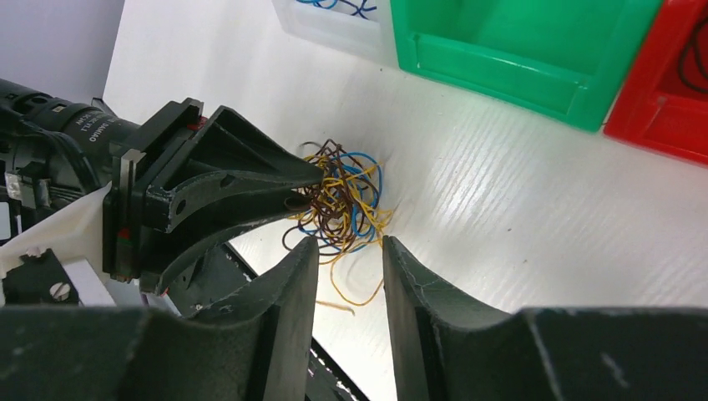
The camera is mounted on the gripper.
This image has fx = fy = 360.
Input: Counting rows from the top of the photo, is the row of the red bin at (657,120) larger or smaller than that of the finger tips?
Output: smaller
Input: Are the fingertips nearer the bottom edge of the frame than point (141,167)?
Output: yes
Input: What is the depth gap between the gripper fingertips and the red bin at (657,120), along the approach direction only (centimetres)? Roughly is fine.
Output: 4cm
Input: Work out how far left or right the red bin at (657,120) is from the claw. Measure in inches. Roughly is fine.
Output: right by 5in
